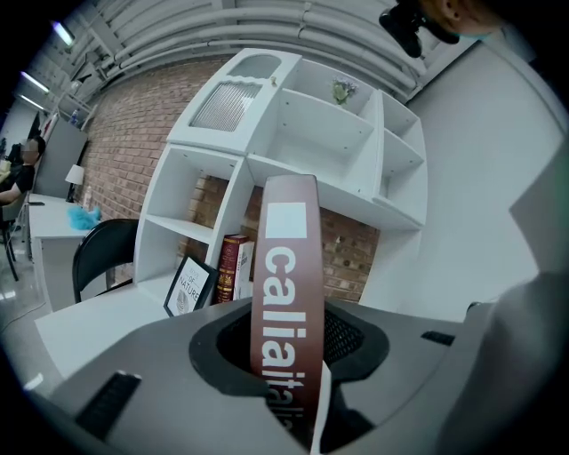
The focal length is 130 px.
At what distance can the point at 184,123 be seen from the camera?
1.036 feet

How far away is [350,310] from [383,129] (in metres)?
0.645

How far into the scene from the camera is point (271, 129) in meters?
0.491

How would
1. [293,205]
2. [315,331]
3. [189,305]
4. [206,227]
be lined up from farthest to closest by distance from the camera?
[206,227] → [189,305] → [293,205] → [315,331]

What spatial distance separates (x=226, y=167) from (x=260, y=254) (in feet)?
1.464

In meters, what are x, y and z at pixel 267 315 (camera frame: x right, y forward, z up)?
(-0.010, 0.064, -0.047)

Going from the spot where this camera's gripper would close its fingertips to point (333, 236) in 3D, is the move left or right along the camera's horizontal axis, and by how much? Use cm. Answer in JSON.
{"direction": "right", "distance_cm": 24.7}

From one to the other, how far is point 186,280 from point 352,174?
28.37 inches

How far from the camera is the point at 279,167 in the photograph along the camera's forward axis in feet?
1.190

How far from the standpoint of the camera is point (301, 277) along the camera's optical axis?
0.231 ft

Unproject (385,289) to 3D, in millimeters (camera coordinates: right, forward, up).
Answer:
(458, 504, -279)

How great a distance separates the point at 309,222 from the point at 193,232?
37.8cm

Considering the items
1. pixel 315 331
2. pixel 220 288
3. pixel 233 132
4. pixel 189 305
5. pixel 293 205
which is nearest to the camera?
pixel 315 331

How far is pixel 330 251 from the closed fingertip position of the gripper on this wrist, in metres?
0.622

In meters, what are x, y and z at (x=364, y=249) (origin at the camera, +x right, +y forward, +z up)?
(0.450, 0.704, -0.119)

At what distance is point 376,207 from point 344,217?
29.3 centimetres

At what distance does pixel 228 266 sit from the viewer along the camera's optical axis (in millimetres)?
384

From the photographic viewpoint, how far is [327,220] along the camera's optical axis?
0.686 m

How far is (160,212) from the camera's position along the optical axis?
377mm

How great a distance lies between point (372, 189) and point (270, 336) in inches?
18.21

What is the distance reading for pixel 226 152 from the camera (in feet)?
1.118

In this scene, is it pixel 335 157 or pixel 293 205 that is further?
pixel 335 157

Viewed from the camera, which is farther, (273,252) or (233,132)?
(233,132)

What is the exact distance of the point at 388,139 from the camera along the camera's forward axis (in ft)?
1.368

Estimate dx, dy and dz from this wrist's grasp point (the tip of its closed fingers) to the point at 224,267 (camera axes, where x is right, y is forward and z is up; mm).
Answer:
(-195, 274, -65)

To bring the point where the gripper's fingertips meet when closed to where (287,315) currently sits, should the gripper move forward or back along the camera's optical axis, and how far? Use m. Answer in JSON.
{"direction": "back", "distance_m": 0.046}
